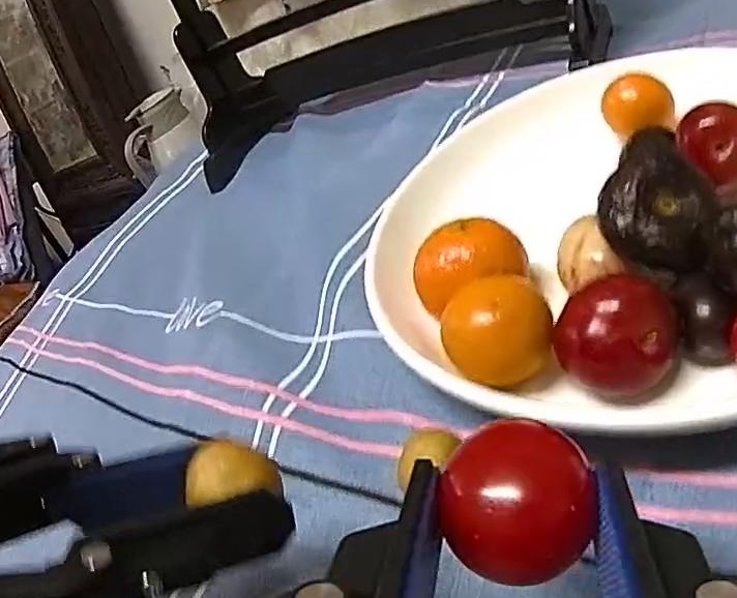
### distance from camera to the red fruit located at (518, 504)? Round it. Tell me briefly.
It's about 10 centimeters away.

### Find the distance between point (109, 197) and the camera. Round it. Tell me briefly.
Maybe 169 centimeters.

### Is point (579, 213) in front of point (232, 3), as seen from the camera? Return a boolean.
true

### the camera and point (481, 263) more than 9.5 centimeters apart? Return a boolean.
true

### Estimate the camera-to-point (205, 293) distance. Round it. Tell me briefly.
Its depth is about 40 centimeters.

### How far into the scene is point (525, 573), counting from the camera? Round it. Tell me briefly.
Depth: 10 centimeters.

